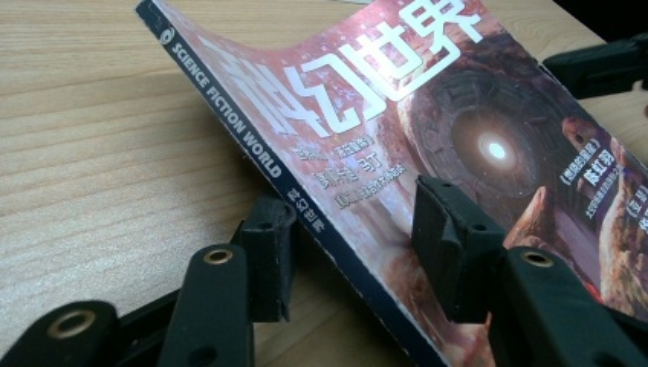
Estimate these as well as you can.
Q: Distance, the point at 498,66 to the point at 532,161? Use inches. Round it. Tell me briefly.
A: 2 inches or so.
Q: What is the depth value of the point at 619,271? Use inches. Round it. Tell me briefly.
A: About 5 inches.
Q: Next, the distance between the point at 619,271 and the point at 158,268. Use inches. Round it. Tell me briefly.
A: Roughly 7 inches.
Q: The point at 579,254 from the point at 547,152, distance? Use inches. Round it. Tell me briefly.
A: Looks like 2 inches.
